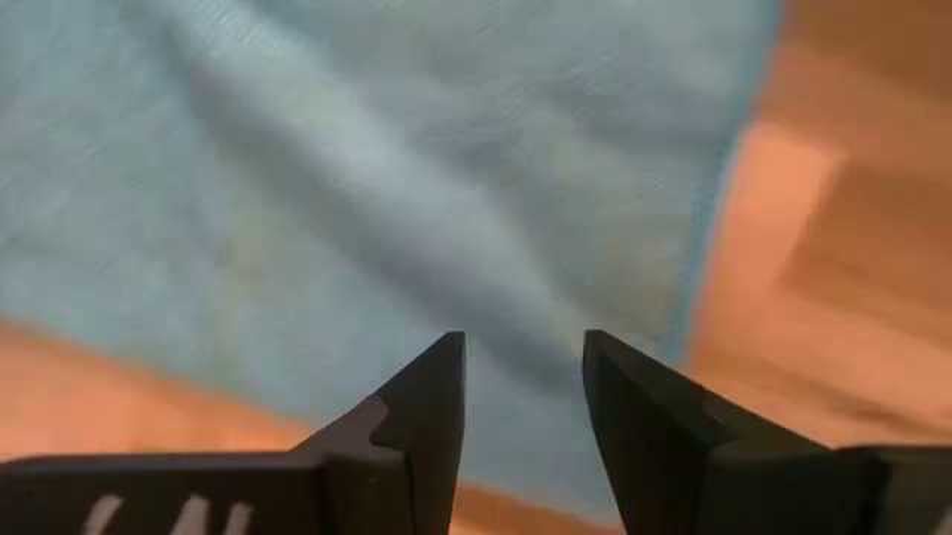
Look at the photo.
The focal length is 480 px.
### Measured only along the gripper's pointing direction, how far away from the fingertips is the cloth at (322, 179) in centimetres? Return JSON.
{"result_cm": 4.5}

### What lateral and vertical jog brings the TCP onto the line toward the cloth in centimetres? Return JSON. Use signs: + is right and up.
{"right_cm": -5.8, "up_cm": 3.1}

